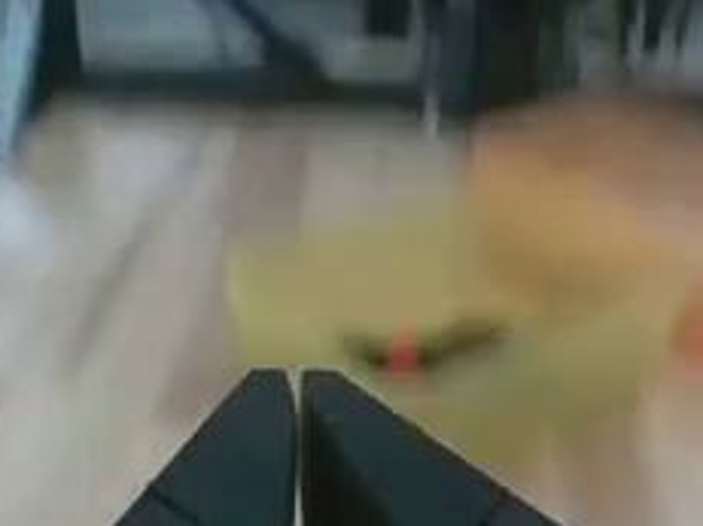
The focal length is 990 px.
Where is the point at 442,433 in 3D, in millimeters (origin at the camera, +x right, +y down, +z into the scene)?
(34, 67, 401)

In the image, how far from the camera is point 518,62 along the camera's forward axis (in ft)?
2.491

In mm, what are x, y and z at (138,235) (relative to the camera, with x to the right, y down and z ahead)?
(-132, -17, 596)

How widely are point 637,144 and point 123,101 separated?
41.4 cm

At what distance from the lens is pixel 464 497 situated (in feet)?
0.251

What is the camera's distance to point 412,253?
0.540 metres

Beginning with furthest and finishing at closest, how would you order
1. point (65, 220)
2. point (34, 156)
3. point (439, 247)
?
1. point (34, 156)
2. point (65, 220)
3. point (439, 247)

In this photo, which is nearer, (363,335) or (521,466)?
(521,466)

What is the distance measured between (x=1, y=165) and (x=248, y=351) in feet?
1.034

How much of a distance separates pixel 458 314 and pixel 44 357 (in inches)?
8.42

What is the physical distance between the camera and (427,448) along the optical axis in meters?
0.086

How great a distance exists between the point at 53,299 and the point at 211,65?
13.72 inches

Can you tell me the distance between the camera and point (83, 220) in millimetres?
609

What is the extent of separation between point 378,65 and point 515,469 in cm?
46.7

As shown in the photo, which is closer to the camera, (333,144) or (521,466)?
(521,466)

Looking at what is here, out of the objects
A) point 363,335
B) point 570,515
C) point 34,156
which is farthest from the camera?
point 34,156

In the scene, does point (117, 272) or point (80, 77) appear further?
point (80, 77)

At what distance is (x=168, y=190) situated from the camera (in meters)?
0.654

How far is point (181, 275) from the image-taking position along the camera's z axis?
55.8 cm

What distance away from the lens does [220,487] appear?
0.246 ft

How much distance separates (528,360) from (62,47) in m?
0.525

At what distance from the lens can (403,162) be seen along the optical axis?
0.710m

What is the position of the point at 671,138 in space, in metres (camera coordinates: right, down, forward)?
(0.177, -0.071, 0.586)
